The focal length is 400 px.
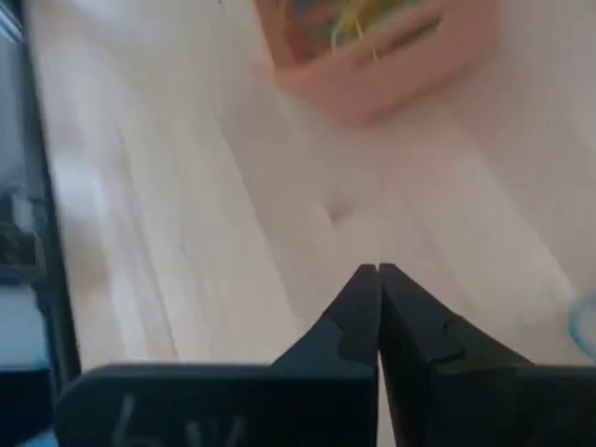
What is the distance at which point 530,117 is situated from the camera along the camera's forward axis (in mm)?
211

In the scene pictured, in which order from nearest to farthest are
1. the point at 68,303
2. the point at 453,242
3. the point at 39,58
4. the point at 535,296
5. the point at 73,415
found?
1. the point at 73,415
2. the point at 535,296
3. the point at 453,242
4. the point at 68,303
5. the point at 39,58

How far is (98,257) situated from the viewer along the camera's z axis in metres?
0.346

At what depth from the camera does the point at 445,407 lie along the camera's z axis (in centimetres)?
5.4

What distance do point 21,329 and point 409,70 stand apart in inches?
14.80

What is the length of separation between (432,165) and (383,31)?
8.4cm

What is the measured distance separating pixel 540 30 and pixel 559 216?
113 mm

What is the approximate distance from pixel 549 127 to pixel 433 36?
81 mm

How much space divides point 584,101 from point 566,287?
10.0 cm

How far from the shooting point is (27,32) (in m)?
0.514

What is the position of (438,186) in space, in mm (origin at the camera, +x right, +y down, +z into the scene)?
(81, -21, 226)

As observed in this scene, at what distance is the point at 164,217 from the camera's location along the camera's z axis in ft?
1.057

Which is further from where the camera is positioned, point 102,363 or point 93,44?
point 93,44

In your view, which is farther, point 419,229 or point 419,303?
point 419,229

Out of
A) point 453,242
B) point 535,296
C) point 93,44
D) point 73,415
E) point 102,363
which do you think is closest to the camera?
point 73,415

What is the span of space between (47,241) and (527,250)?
0.380m

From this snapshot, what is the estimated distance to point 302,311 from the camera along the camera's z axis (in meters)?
0.246

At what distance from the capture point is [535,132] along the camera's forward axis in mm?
208

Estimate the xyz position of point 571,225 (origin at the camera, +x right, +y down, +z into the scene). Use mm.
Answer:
(136, 1, 188)

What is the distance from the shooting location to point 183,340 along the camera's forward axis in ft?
0.928

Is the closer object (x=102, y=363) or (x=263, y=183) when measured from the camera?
(x=263, y=183)

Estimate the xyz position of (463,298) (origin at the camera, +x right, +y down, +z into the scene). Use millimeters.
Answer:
(87, 39, 204)

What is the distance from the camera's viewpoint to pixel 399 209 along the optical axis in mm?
234
